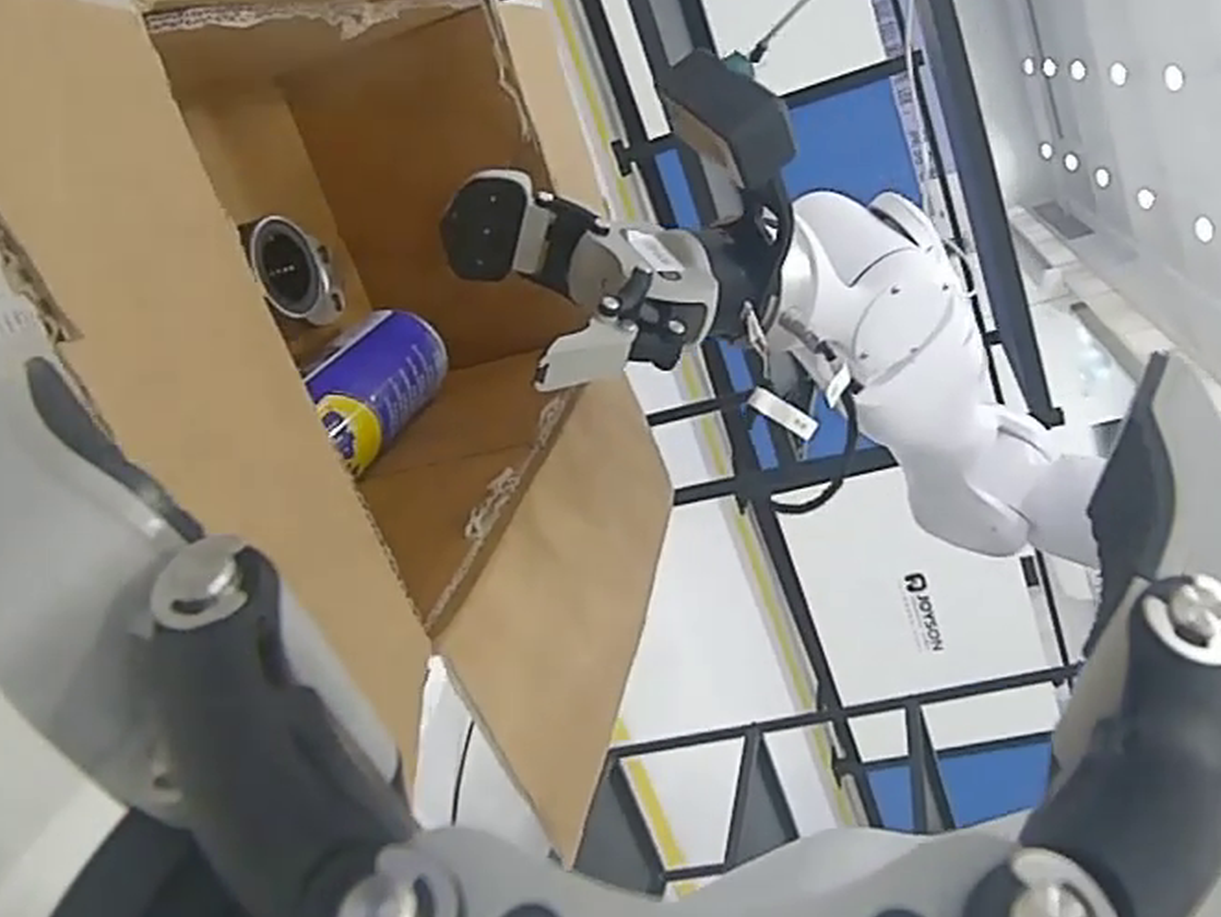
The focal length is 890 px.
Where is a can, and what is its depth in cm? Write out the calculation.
Pixel: (390, 362)
Opposite edges: (337, 345), (410, 418)
Apparent size = sqrt((410 - 337)^2 + (418 - 345)^2) = 103 px
Actual size: about 5.6 cm
Distance = focal length * actual size / apparent size = 890 * 5.6 / 103 = 48.4 cm
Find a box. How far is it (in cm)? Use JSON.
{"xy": [366, 24], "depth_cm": 40.6}
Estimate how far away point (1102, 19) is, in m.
6.104
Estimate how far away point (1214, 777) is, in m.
0.065
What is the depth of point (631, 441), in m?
0.572
